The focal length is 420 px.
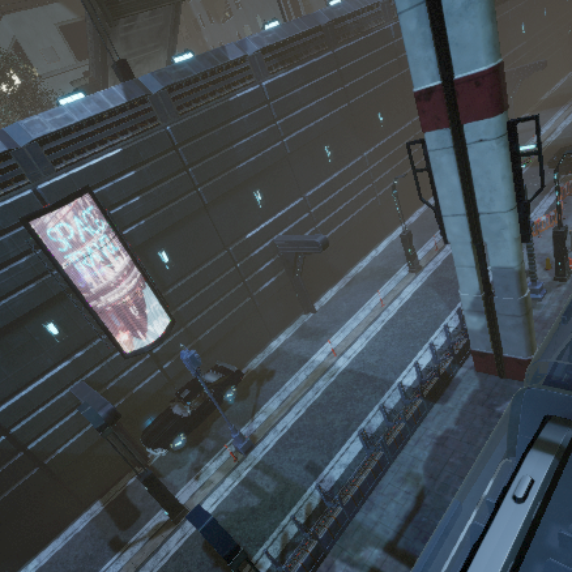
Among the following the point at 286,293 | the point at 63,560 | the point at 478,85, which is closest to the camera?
the point at 478,85

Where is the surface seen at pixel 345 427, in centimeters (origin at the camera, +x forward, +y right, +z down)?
(1585, 235, 558)

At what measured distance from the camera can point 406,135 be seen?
99.3 ft

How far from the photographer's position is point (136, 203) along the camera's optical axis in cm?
1829

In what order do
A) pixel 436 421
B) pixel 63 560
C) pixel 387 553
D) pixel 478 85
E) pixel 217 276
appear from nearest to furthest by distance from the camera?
pixel 478 85
pixel 387 553
pixel 436 421
pixel 63 560
pixel 217 276

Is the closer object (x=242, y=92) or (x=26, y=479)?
(x=26, y=479)

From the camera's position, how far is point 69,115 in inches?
678

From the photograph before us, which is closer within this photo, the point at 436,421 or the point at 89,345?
the point at 436,421

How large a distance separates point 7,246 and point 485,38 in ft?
52.6

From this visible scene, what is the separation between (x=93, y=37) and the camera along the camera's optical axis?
79.3 ft

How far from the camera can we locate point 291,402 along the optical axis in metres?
18.4

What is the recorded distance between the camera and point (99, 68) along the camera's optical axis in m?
25.5

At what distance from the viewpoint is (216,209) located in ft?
68.9

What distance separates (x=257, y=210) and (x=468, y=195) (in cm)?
1266

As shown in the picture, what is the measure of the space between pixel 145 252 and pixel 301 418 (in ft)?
32.6

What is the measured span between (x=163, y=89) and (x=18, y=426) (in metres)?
15.2

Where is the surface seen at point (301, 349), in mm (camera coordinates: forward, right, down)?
(21873, 830, 3422)

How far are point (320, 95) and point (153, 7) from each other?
30.6 feet

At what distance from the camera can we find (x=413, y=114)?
1218 inches

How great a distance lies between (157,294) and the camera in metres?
18.6

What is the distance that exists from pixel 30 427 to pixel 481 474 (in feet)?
53.4

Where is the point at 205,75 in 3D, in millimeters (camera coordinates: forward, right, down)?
(20702, -3712, -9766)
